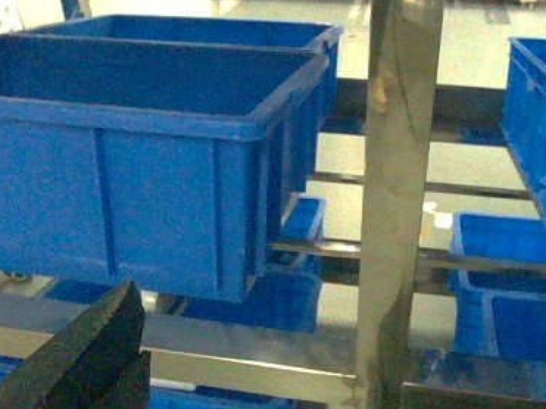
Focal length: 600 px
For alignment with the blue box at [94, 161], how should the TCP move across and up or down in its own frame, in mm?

left: 206 millimetres / down: 180 millimetres

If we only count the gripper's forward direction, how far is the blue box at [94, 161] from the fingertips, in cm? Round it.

34 centimetres

